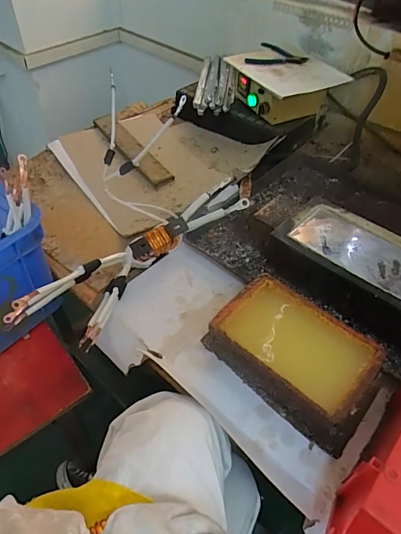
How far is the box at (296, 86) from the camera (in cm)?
97.7
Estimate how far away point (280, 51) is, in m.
0.97
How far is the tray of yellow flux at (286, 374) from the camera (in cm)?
53.7
